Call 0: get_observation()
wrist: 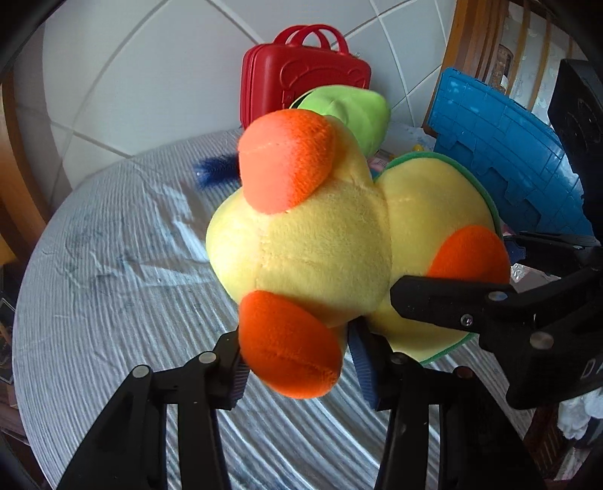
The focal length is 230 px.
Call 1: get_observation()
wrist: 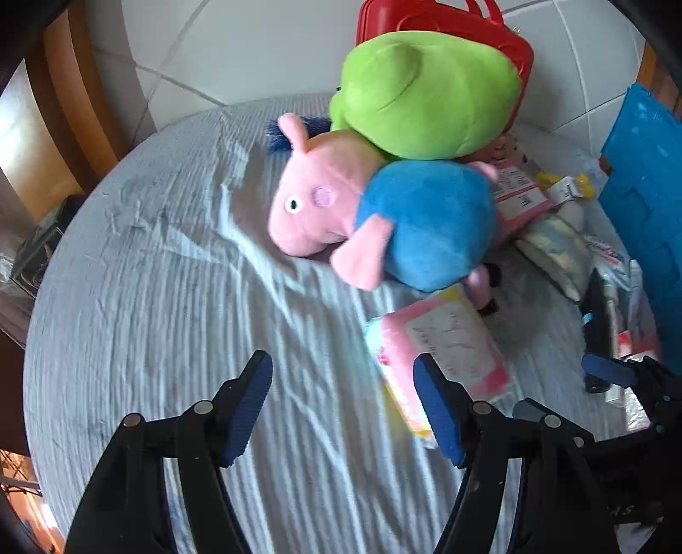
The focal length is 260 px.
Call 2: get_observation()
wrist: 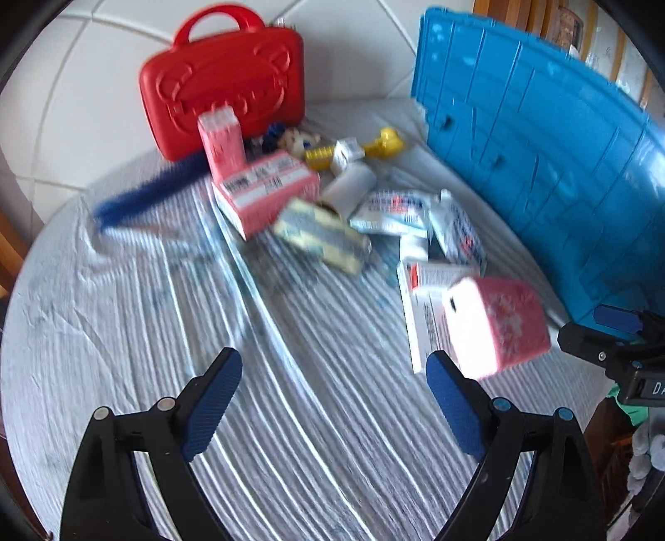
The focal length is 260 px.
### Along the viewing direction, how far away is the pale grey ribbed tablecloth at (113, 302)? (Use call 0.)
7.9 inches

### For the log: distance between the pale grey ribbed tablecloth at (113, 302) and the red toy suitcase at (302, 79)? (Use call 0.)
18.7 inches

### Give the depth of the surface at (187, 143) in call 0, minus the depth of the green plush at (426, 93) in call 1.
13.6 inches

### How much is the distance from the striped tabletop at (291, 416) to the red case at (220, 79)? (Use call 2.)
18.1 inches

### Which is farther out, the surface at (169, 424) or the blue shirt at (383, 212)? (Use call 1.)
The blue shirt at (383, 212)

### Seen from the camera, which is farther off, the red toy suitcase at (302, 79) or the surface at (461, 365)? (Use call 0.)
The red toy suitcase at (302, 79)

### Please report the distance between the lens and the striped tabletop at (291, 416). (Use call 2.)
7.7 inches

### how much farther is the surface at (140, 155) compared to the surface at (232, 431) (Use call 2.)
9.8 inches

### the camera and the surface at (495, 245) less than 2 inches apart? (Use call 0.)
No

